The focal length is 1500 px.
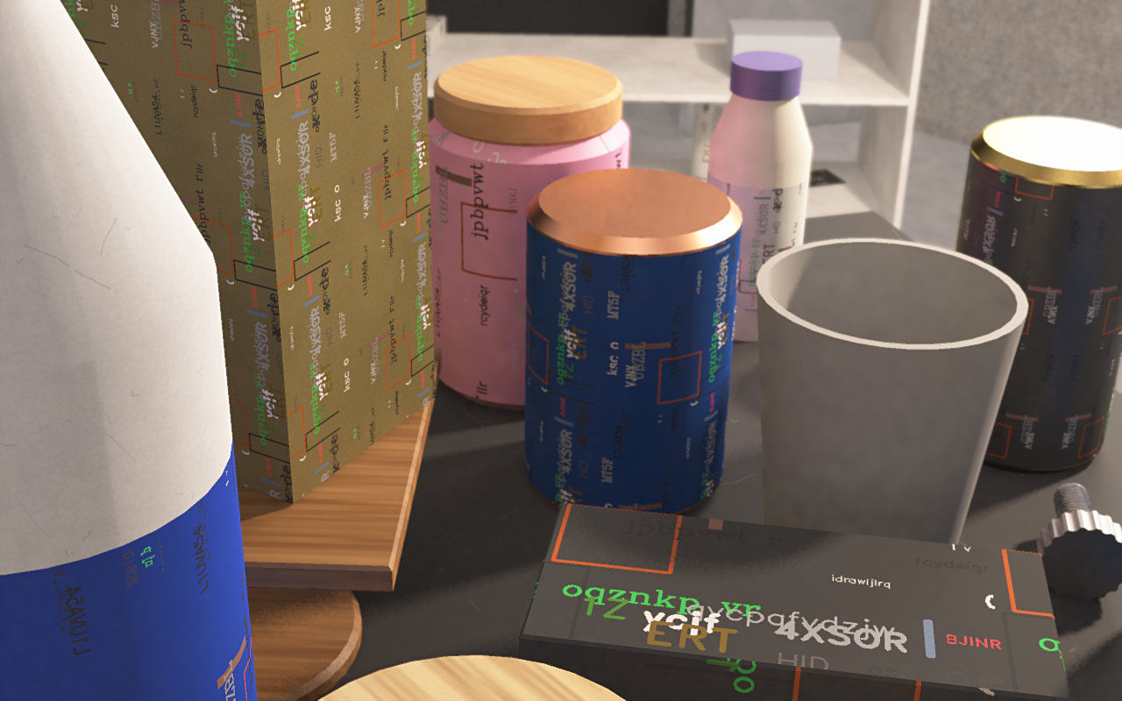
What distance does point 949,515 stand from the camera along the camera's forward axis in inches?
17.83

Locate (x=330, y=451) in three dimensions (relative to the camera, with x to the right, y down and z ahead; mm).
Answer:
(-64, 28, 415)

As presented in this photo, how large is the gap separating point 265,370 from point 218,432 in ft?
0.384

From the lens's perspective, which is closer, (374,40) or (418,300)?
(374,40)

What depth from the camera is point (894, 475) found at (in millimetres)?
436

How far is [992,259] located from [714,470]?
0.411ft

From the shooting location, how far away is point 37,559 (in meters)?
0.249

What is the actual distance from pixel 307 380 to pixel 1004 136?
0.287 m

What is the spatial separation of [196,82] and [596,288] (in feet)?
0.558

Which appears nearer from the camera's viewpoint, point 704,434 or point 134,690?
point 134,690

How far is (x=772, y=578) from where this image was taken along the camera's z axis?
1.277ft

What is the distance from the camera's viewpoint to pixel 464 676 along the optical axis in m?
0.303

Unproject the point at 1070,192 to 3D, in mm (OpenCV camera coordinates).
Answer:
(175, -54, 516)

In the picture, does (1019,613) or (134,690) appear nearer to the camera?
(134,690)

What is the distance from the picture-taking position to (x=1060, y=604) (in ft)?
1.633

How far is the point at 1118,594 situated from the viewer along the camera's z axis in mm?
503

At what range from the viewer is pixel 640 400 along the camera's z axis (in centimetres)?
50.9

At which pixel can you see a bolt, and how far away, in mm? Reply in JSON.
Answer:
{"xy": [1081, 548], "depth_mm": 491}
